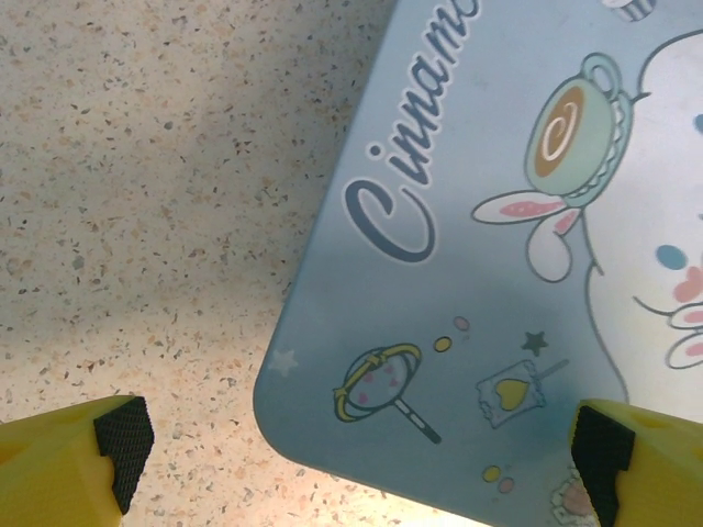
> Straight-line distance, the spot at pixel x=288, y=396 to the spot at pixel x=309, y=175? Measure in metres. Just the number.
0.101
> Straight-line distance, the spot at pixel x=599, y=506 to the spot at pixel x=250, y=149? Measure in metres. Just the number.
0.154
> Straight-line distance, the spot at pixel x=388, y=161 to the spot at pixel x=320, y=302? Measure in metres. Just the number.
0.035
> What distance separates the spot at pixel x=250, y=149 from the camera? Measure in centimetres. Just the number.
16.9
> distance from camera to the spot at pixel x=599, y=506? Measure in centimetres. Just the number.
8.4
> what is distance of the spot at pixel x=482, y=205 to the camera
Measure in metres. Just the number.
0.097
